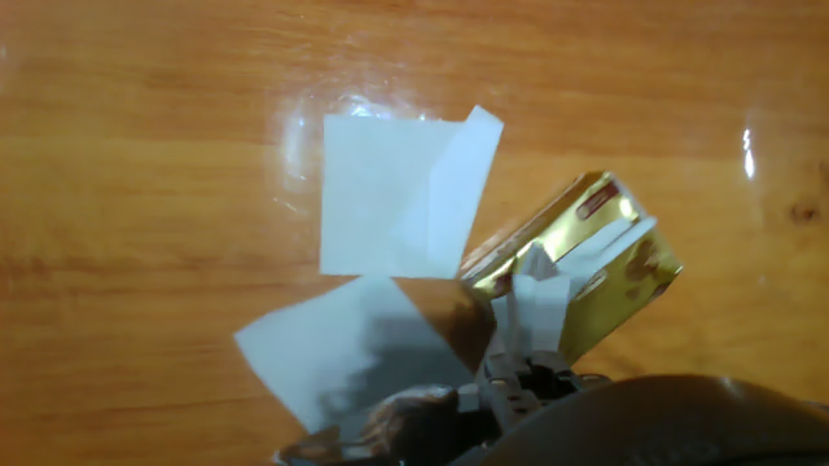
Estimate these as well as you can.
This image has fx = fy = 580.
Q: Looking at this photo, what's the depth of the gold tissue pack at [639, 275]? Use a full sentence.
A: The depth of the gold tissue pack at [639, 275] is 0.382 m.
